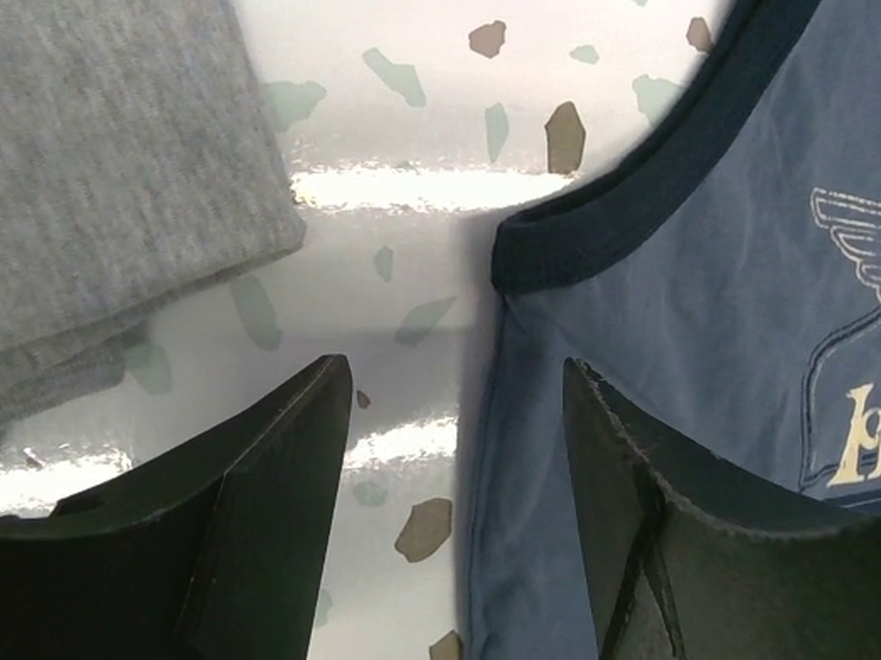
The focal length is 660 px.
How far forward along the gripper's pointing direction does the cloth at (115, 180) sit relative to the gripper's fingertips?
0.5 in
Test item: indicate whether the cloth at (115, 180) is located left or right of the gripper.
left
